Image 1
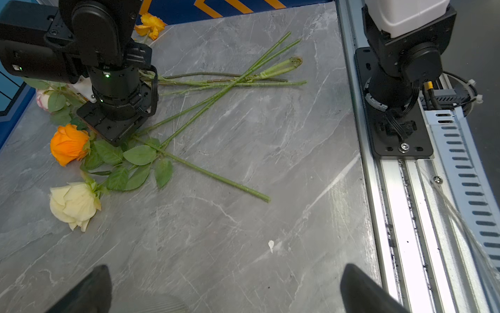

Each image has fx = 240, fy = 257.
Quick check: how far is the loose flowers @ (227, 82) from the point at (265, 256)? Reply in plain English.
11.4 inches or so.
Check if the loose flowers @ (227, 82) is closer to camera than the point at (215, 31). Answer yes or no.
Yes
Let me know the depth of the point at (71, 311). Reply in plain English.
Approximately 2.7 inches.
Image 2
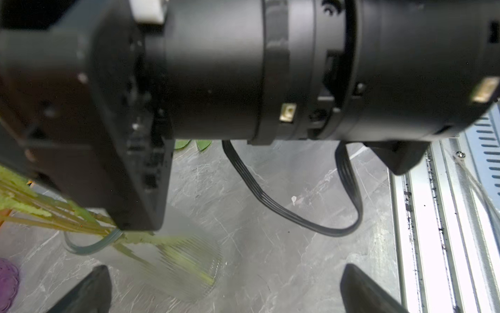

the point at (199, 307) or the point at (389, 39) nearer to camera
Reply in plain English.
The point at (389, 39), it seems.
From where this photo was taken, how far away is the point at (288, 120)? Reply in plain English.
About 3.0 inches.
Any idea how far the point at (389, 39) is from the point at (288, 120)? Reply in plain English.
It's about 1.3 inches.
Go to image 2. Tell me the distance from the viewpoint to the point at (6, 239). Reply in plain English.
Somewhere near 17.1 inches.
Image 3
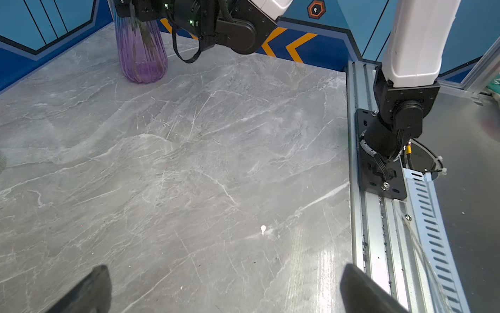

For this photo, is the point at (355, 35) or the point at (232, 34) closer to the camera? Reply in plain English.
Going with the point at (232, 34).
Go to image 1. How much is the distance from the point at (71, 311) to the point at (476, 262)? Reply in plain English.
Close to 14.8 inches.
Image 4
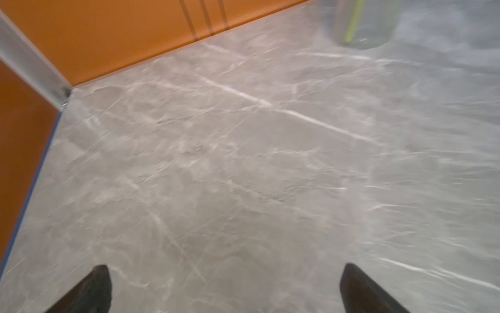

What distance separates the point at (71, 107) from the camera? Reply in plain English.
Roughly 17.7 inches from the viewpoint.
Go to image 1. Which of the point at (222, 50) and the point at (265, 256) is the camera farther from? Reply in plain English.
The point at (222, 50), it's more distant.
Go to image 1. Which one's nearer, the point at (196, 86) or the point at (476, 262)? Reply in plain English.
The point at (476, 262), by the look of it.
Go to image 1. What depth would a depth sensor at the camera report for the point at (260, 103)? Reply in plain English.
That's 16.5 inches.
